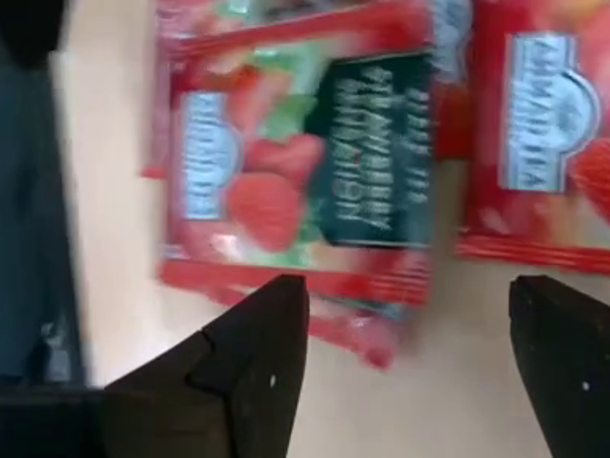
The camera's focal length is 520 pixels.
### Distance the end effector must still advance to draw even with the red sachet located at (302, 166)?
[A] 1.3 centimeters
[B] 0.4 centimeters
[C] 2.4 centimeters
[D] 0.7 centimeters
[C] 2.4 centimeters

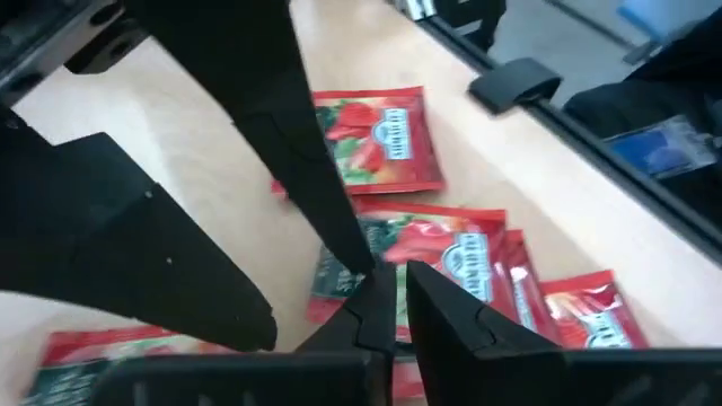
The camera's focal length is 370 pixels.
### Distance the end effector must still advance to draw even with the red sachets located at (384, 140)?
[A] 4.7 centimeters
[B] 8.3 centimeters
[B] 8.3 centimeters

